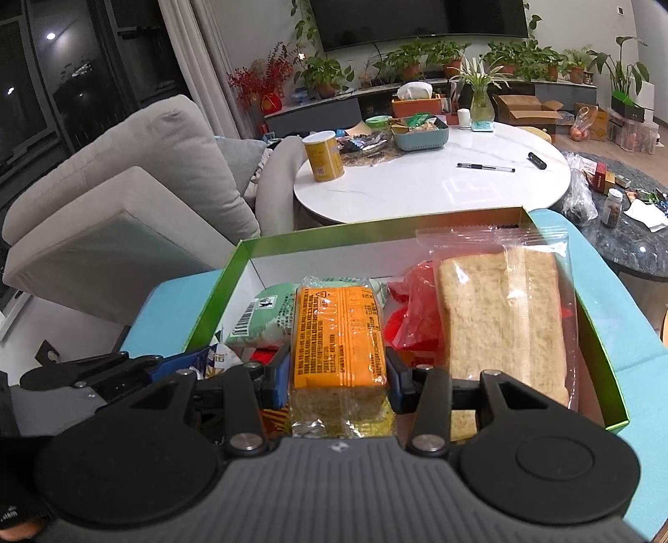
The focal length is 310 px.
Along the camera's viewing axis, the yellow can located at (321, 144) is 695 millimetres out.
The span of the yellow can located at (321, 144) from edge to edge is 78 millimetres.
